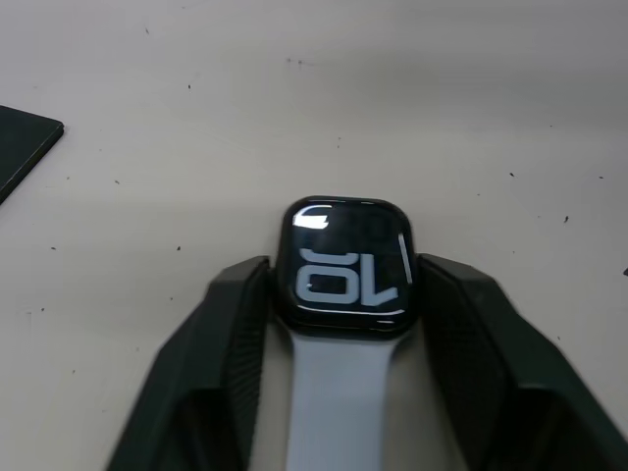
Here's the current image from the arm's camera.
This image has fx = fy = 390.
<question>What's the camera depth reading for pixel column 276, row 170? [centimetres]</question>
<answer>approximately 12.2 centimetres</answer>
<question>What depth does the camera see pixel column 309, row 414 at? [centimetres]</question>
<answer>approximately 8.3 centimetres</answer>
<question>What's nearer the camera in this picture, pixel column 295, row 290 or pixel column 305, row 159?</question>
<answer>pixel column 295, row 290</answer>
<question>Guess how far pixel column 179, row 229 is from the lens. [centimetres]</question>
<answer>approximately 11.2 centimetres</answer>
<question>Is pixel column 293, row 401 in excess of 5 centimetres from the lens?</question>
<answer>yes</answer>
